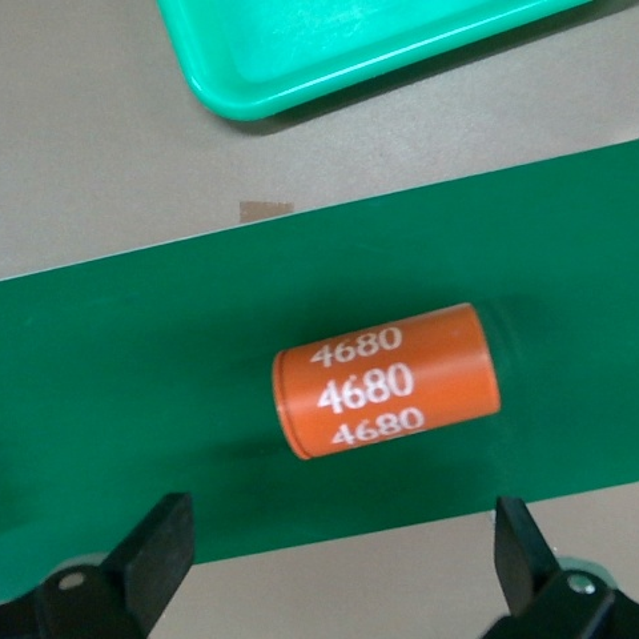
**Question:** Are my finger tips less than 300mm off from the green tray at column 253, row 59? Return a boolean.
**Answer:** true

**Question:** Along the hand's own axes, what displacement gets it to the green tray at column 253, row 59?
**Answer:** 55mm to the left, 182mm up, 123mm forward

